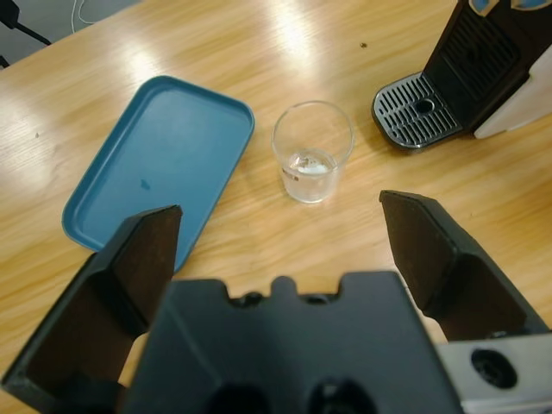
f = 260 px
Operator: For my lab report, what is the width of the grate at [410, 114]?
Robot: 7.3 cm.
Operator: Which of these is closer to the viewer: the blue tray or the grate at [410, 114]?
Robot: The grate.
